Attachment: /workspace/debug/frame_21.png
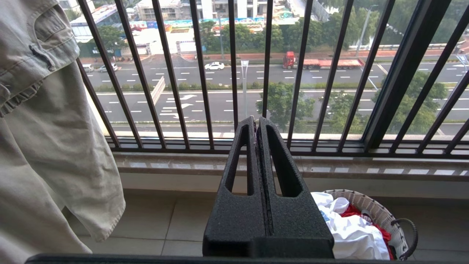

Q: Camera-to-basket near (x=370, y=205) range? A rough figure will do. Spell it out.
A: Nine hundred thirty-five millimetres
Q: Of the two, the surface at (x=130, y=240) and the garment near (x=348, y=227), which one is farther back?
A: The surface at (x=130, y=240)
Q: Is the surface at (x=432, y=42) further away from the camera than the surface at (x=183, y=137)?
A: No
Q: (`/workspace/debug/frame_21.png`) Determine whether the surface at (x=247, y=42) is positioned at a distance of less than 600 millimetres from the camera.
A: No
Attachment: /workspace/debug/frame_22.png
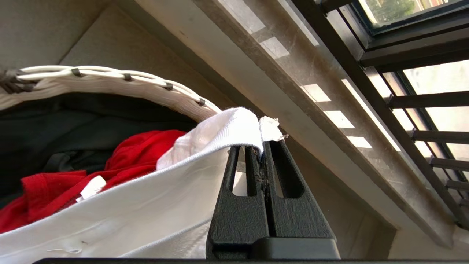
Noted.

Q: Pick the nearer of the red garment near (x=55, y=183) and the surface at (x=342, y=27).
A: The red garment near (x=55, y=183)
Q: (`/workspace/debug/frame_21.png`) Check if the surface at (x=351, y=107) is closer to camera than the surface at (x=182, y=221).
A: Yes
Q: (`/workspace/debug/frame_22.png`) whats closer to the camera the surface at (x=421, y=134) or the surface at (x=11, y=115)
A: The surface at (x=11, y=115)
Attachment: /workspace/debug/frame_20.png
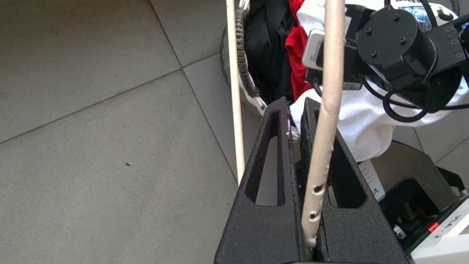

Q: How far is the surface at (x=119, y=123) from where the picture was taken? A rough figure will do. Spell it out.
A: Seven hundred twenty-eight millimetres
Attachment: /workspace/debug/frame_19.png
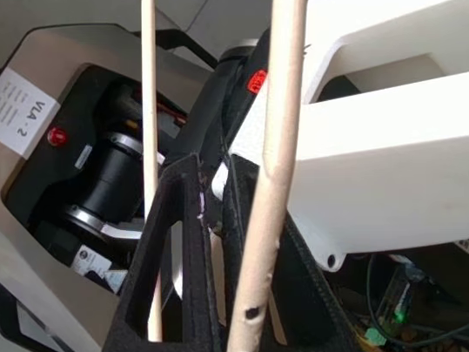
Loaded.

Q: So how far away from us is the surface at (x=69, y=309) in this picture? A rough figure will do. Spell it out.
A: Eight hundred twenty-two millimetres
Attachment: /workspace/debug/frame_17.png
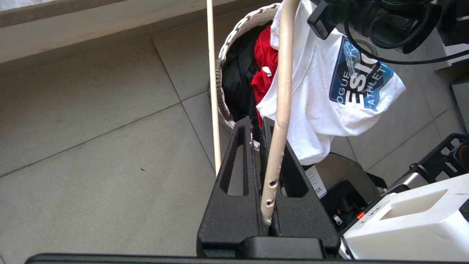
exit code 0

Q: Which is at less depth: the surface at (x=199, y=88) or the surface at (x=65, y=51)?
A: The surface at (x=65, y=51)
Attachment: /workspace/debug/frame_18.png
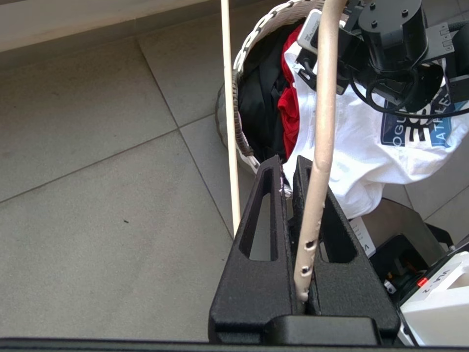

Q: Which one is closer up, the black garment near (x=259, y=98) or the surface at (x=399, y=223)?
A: The black garment near (x=259, y=98)
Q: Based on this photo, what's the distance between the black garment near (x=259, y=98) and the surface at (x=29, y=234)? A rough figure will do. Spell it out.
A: Five hundred thirty-four millimetres
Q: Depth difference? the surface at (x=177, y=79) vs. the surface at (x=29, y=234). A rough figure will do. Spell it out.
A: One hundred fourteen millimetres
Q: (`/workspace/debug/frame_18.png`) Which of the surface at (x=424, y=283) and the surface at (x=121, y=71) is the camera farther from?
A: The surface at (x=121, y=71)
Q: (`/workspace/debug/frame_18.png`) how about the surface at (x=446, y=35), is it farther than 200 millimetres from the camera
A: Yes
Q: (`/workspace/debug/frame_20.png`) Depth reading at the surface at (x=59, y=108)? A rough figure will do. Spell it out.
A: Six hundred ninety-three millimetres
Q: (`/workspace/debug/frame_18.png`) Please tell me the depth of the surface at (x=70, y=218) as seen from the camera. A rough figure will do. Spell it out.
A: Six hundred ninety-three millimetres
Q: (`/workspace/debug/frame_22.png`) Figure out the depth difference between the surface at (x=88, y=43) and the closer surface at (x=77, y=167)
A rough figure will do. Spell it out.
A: Two hundred thirty-eight millimetres
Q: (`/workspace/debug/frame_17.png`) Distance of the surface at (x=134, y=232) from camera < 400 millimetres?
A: No
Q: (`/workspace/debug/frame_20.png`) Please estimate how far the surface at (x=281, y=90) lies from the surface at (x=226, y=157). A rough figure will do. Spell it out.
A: Three hundred eight millimetres
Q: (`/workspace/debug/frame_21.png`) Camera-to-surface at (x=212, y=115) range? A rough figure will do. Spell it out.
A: One thousand one hundred twenty-one millimetres
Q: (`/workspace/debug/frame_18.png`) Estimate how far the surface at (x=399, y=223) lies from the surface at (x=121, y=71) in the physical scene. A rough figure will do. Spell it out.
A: Seven hundred twelve millimetres
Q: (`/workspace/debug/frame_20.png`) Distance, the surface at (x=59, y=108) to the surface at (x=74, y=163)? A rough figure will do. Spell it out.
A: One hundred fifteen millimetres
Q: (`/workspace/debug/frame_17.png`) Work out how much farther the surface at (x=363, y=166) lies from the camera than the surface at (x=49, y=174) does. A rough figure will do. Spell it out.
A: Four hundred nine millimetres
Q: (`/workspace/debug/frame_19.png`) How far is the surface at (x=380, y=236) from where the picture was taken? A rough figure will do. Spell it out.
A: Four hundred two millimetres
